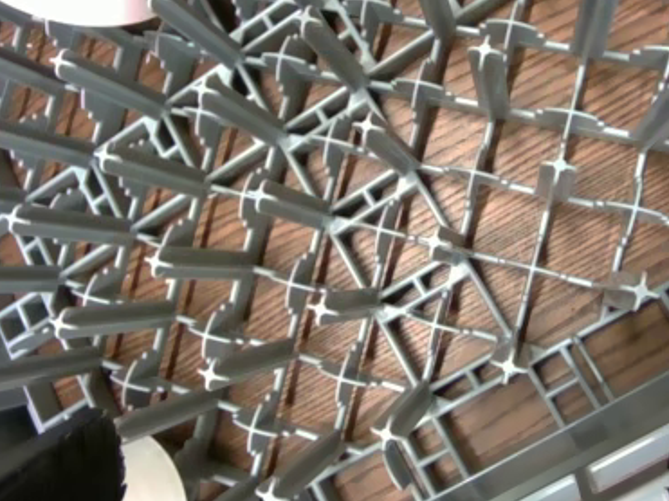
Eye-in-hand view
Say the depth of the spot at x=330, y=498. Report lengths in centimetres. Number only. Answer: 31.1
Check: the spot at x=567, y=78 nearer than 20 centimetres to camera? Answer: no
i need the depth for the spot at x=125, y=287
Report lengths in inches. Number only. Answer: 14.4
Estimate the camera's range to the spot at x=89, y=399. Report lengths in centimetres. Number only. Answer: 34.9
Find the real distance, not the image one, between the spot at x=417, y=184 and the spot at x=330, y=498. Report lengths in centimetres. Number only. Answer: 16.9
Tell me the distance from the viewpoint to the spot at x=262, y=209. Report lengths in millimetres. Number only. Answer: 240
